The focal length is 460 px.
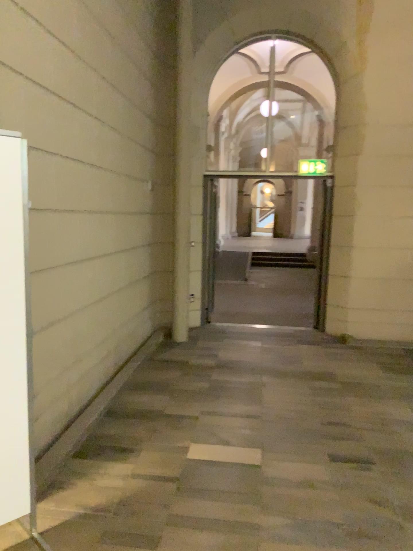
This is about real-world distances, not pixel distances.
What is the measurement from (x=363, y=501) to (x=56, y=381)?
210cm

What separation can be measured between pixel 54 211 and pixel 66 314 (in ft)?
2.55

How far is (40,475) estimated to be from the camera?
2684mm

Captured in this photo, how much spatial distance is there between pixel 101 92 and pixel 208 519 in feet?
10.6

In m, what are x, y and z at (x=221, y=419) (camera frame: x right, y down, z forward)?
(0.12, 1.18, 3.57)

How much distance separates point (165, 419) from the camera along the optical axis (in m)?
3.55

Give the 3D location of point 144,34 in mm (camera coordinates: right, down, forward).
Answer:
(-664, -2535, 4914)

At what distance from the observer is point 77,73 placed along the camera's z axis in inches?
129

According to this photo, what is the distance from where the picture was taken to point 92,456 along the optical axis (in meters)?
2.97

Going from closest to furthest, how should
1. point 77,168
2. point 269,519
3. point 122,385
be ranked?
point 269,519 < point 77,168 < point 122,385

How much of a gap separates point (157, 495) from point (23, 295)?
1398 mm

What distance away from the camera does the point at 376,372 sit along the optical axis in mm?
4695

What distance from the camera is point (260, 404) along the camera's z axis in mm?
3869

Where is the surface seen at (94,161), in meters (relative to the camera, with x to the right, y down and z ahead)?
(-0.91, -0.88, 3.72)

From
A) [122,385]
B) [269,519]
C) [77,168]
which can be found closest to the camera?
[269,519]

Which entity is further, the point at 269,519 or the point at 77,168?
the point at 77,168

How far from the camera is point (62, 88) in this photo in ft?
10.1

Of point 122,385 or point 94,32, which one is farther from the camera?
point 122,385

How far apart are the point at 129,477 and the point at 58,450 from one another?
522 mm

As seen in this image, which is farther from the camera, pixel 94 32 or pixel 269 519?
pixel 94 32

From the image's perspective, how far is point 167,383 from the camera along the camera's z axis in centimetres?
430

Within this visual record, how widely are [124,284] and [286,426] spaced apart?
2.19 meters

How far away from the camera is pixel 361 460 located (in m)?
3.01
